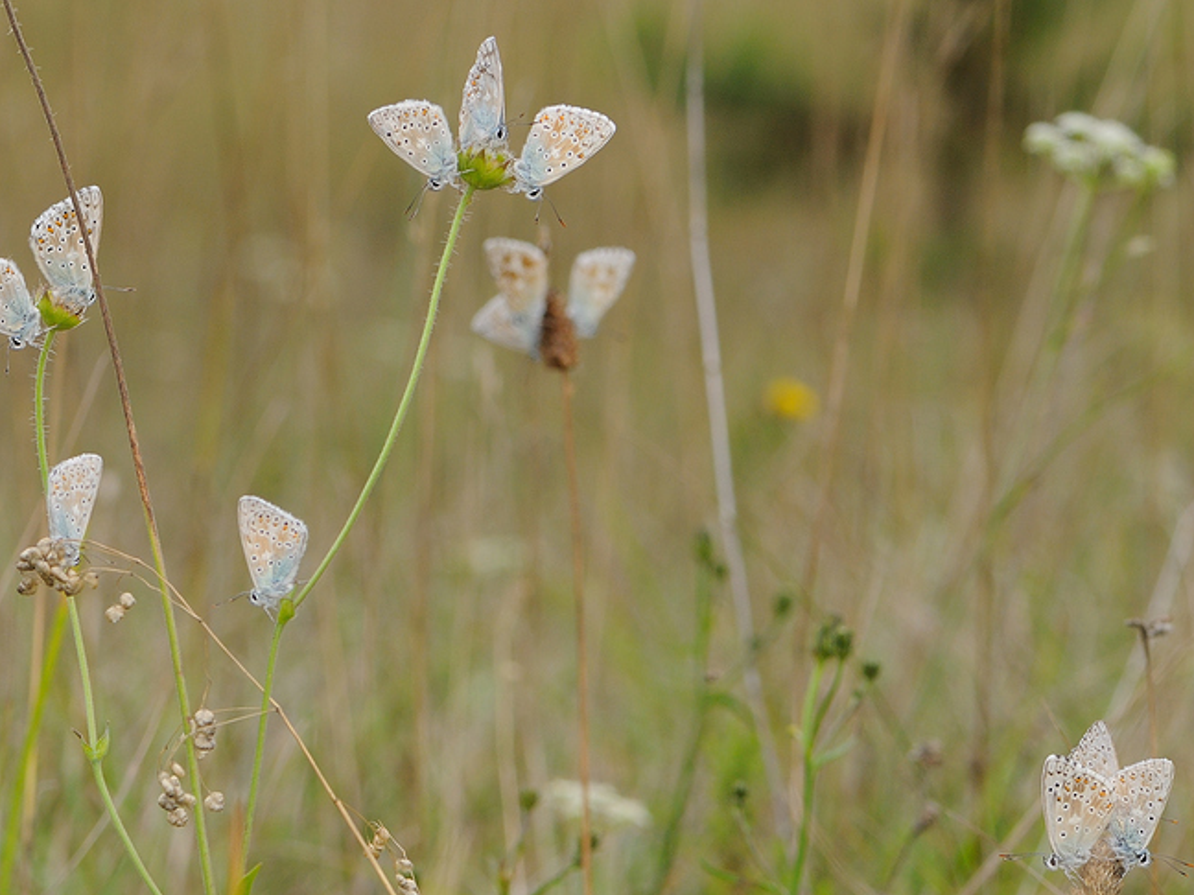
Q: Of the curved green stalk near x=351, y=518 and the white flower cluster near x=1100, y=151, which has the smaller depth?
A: The curved green stalk is the nearer one.
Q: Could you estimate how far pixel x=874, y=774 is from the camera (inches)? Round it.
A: Close to 23 inches.
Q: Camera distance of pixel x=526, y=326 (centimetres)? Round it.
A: Approximately 38 centimetres.
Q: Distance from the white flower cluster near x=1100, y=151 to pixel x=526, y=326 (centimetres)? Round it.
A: Estimated: 27 centimetres.
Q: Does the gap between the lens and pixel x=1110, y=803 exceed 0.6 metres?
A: nope
